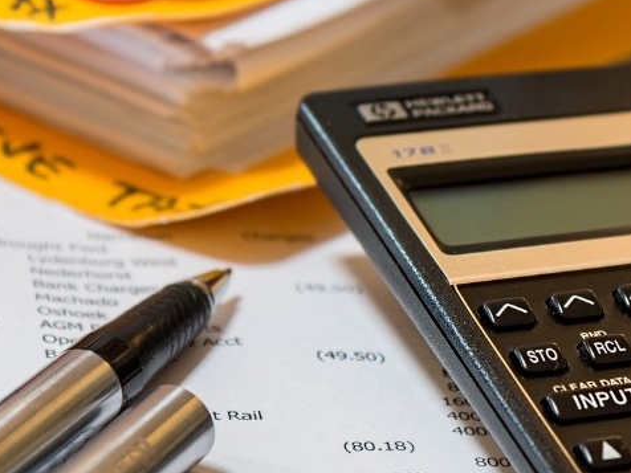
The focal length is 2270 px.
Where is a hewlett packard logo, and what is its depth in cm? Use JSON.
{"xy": [427, 107], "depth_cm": 40.1}
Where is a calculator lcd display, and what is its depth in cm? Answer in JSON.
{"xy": [590, 204], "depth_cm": 39.2}
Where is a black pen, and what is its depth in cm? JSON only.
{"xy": [13, 443], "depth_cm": 33.6}
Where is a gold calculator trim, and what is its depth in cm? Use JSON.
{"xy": [597, 138], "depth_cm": 40.4}
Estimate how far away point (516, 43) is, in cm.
47.7
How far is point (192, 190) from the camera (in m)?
0.423
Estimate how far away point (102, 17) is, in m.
0.403
